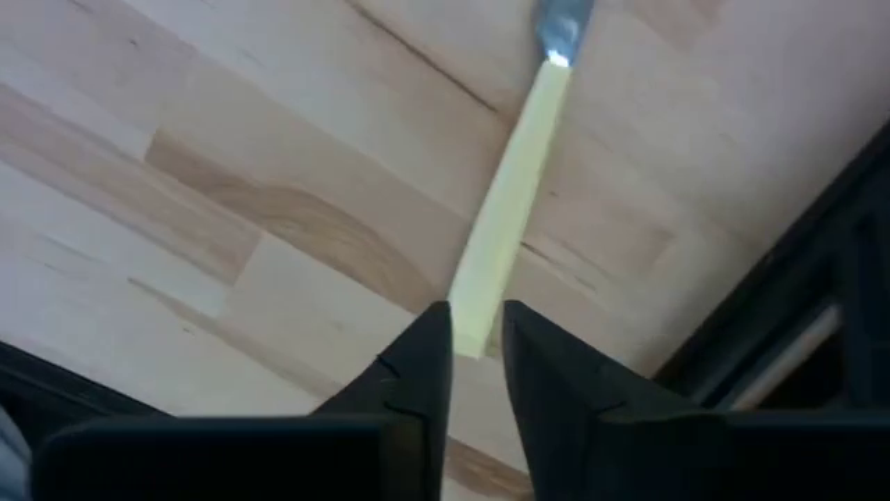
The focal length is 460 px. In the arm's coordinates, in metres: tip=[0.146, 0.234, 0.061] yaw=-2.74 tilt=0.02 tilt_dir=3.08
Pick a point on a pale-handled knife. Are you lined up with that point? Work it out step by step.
Pale-handled knife: at (515, 181)
Where the gripper would land: (467, 236)
Error right in the image ~ 0.016 m
Error up in the image ~ 0.022 m
Image right, in the arm's axes = (cos(yaw), sin(yaw)) = (cos(-2.74), sin(-2.74)) = (-0.920, -0.391)
Image up, in the arm's axes = (-sin(yaw), cos(yaw)) = (0.391, -0.920)
Move = error right * image right + error up * image up = 0.016 * (-0.920, -0.391) + 0.022 * (0.391, -0.920) = (-0.006, -0.026) m
Target = tip + move = (0.146, 0.234) + (-0.006, -0.026) = (0.140, 0.208) m
Distance to move = sqrt((-0.006)**2 + (-0.026)**2) = 0.027 m
Lined up (within 0.02 m)? 0.027 >= 0.02, so no
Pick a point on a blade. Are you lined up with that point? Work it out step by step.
Blade: at (565, 28)
Where the gripper would land: (467, 236)
Error right in the image ~ 0.030 m
Error up in the image ~ 0.071 m
Image right, in the arm's axes = (cos(yaw), sin(yaw)) = (cos(-2.74), sin(-2.74)) = (-0.920, -0.391)
Image up, in the arm's axes = (-sin(yaw), cos(yaw)) = (0.391, -0.920)
Move = error right * image right + error up * image up = 0.030 * (-0.920, -0.391) + 0.071 * (0.391, -0.920) = (0.000, -0.077) m
Target = tip + move = (0.146, 0.234) + (0.000, -0.077) = (0.146, 0.157) m
Distance to move = sqrt(0.000**2 + (-0.077)**2) = 0.077 m
Lined up (within 0.02 m)? 0.077 >= 0.02, so no
